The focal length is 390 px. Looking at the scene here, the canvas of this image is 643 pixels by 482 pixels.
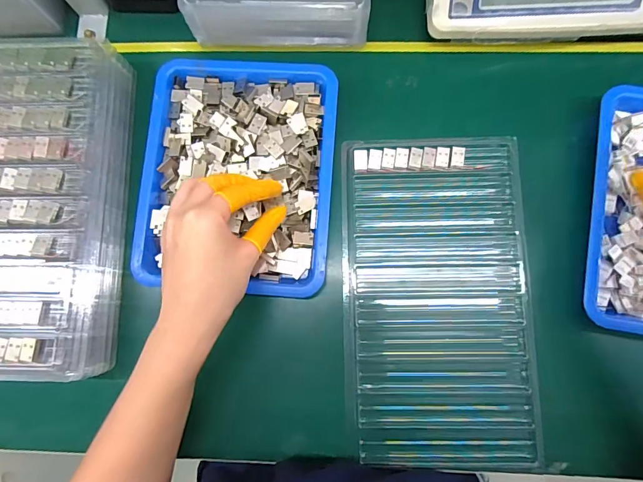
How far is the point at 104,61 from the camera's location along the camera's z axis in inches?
14.01

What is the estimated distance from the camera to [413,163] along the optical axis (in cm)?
36.6

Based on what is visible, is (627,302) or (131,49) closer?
(627,302)

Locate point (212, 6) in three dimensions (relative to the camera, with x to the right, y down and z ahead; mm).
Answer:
(-99, -213, 354)

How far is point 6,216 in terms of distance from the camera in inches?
12.87

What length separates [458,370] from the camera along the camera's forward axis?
34.8 centimetres

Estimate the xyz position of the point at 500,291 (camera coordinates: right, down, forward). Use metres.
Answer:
(0.162, 0.046, 0.350)

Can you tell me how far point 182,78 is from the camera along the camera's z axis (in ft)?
1.230

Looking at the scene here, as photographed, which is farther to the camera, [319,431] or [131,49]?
[131,49]

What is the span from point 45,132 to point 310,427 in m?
0.346

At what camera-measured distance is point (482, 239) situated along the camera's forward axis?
14.17 inches

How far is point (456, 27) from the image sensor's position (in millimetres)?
358

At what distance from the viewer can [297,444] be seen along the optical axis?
0.338 meters

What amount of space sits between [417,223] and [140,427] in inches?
11.06

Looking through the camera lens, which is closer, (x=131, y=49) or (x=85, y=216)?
(x=85, y=216)

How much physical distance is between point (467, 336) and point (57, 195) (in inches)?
14.92

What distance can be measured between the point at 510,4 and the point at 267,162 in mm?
262

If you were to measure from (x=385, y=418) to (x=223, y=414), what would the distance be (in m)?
0.143

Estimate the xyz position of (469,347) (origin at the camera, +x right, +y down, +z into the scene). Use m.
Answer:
(0.133, 0.096, 0.350)

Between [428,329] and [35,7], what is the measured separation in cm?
48.5

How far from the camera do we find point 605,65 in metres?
0.400
